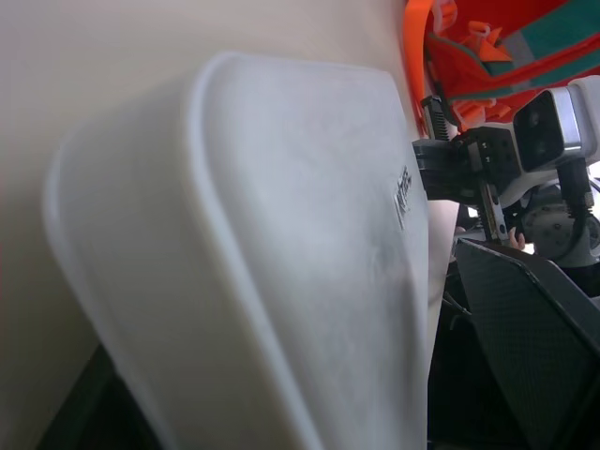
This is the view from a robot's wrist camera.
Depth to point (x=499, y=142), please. 248 mm.
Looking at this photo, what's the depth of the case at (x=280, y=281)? 67 mm.
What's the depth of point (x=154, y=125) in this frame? 64 mm.
